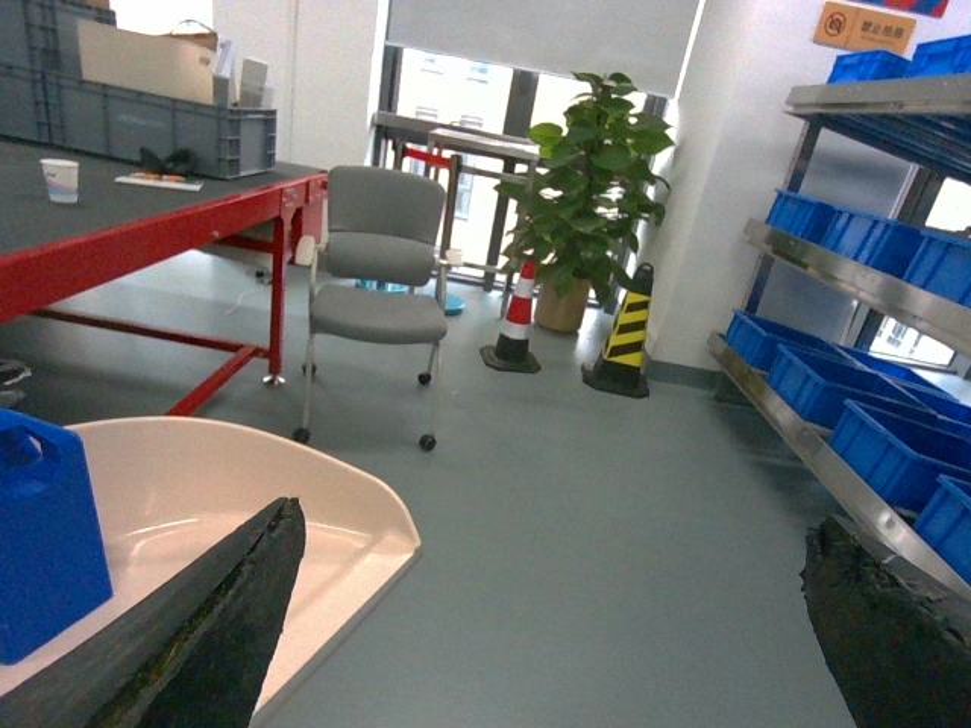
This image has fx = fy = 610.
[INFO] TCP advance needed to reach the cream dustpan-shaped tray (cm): 17
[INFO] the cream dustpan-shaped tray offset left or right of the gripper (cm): left 18
